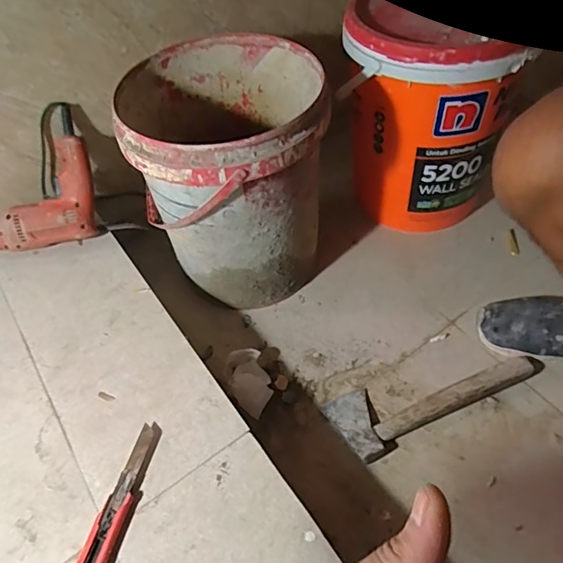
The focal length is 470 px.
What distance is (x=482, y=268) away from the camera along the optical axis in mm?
903

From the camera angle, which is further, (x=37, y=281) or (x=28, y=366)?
(x=37, y=281)

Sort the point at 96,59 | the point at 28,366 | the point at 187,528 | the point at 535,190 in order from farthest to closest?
the point at 96,59, the point at 28,366, the point at 187,528, the point at 535,190

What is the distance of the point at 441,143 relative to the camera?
0.800 m

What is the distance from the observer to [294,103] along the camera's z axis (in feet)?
2.682

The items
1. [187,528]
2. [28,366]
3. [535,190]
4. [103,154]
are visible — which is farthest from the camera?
[103,154]

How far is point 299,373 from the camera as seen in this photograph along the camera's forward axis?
0.790 meters

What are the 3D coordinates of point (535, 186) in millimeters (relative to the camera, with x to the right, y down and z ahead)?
(246, -92, 458)

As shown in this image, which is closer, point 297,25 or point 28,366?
point 28,366

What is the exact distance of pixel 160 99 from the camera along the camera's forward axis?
2.666 ft

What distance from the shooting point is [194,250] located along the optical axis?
2.584 ft

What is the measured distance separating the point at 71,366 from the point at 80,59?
50.7cm

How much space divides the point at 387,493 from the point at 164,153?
55.3 centimetres

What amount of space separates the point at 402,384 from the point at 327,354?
13.2cm

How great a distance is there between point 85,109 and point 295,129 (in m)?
0.438

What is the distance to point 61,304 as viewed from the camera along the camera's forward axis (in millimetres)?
767

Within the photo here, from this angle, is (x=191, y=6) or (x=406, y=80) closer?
(x=406, y=80)

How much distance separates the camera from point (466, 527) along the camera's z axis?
0.623m

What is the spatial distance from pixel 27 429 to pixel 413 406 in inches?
21.44

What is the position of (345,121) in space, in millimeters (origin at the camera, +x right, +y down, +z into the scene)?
(138, -346, 1022)

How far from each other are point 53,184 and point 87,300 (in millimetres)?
243

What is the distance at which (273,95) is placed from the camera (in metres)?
0.842

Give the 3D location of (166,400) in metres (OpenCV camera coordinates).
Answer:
(-0.156, 0.161, 0.641)
